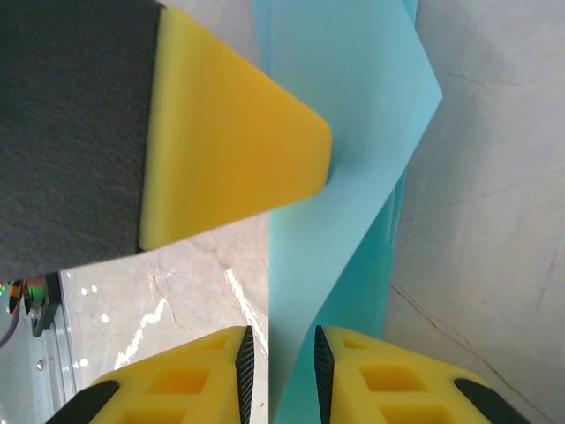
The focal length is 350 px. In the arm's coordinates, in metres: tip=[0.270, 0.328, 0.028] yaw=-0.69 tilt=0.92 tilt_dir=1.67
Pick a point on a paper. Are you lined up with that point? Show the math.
Paper: at (350, 57)
Where the gripper would land if lowered straight down: (303, 339)
Gap right in the image ≈ 0.020 m
Gap up in the image ≈ 0.076 m
Image right, in the arm's axes = (cos(yaw), sin(yaw)) = (cos(-0.69), sin(-0.69)) = (0.771, -0.637)
Image up, in the arm's axes = (-sin(yaw), cos(yaw)) = (0.637, 0.771)
Move = gap right · image right + gap up · image up = 0.020 · (0.771, -0.637) + 0.076 · (0.637, 0.771) = (0.064, 0.046) m
Goal = tip + move = (0.270, 0.328) + (0.064, 0.046) = (0.334, 0.374) m
Length of the move = √(0.064² + 0.046²) = 0.079 m
Lined up (within 0.02 m)? 0.079 ≥ 0.02, so no
